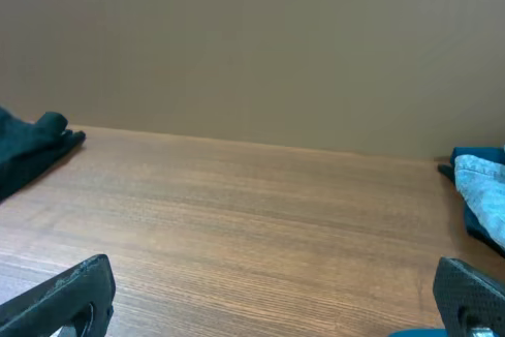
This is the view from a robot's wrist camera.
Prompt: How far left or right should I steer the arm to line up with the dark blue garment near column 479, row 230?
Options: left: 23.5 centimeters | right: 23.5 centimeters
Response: right: 23.5 centimeters

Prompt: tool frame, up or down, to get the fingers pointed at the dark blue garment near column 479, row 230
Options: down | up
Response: down

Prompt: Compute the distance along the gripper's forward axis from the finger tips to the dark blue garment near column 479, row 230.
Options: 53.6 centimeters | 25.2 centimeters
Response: 25.2 centimeters

